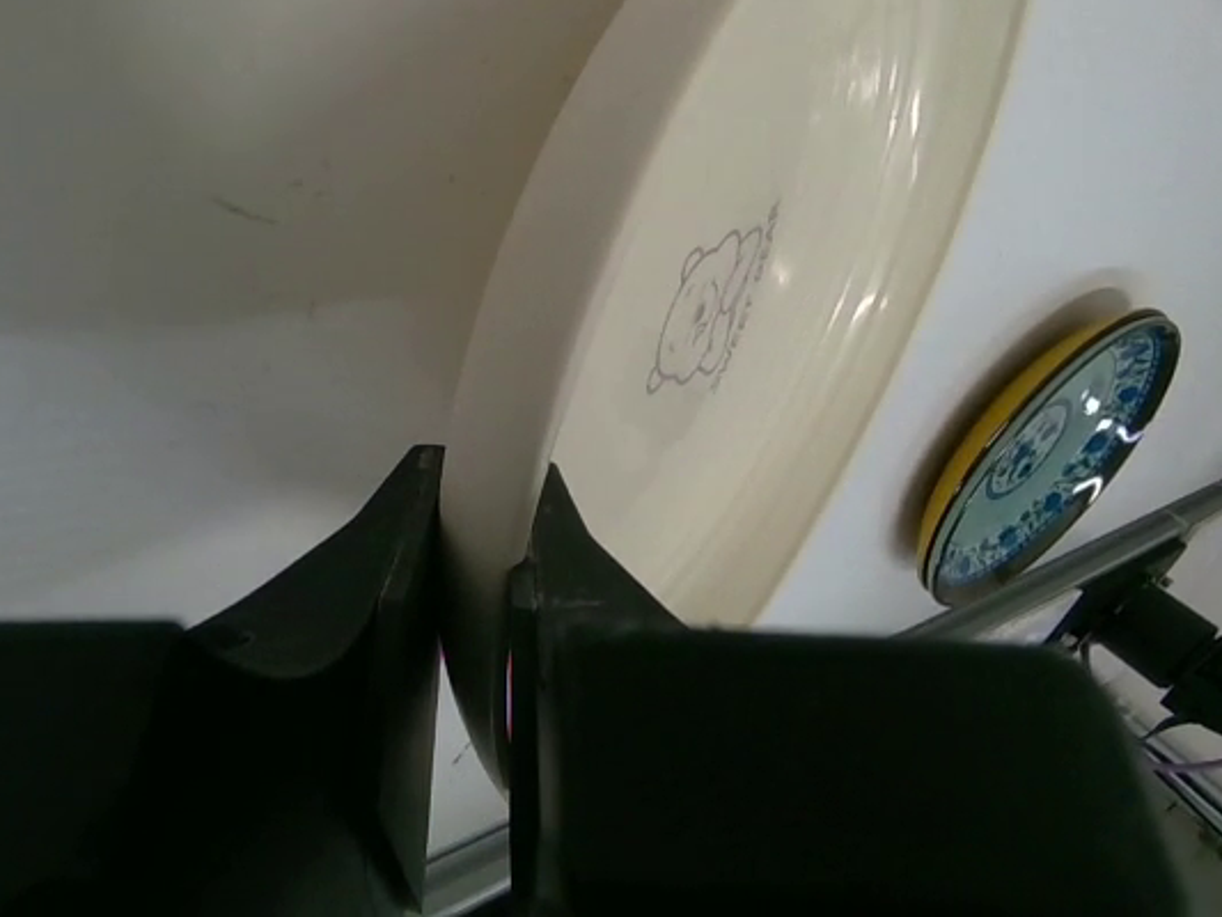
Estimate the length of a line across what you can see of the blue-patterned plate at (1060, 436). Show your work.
True size ≈ 14.7 cm
Opposite edges: (926, 585), (1163, 315)
Size in the image = √((1163 - 926)² + (585 - 315)²) = 359 px
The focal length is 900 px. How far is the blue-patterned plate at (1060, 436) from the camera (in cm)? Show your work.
Distance = focal length × true size / size in the image = 900 × 14.7 / 359 = 36.9 cm
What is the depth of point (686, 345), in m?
0.184
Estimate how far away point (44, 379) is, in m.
0.142
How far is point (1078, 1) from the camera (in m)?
0.239
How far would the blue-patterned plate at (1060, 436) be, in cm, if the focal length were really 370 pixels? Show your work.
Distance = focal length × true size / size in the image = 370 × 14.7 / 359 = 15.2 cm
